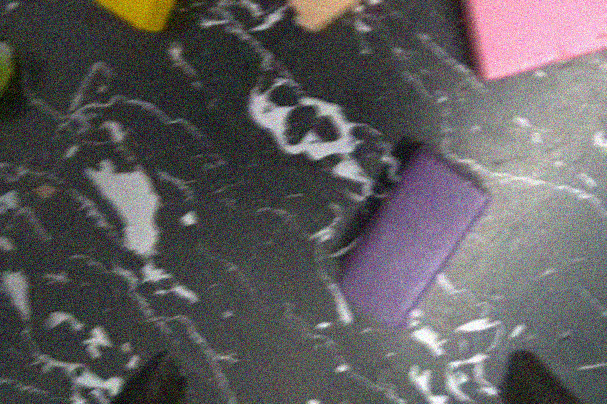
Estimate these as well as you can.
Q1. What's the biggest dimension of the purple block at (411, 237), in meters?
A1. Roughly 0.06m

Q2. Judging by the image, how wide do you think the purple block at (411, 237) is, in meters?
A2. Roughly 0.03m

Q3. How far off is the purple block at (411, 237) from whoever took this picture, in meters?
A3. Roughly 0.15m

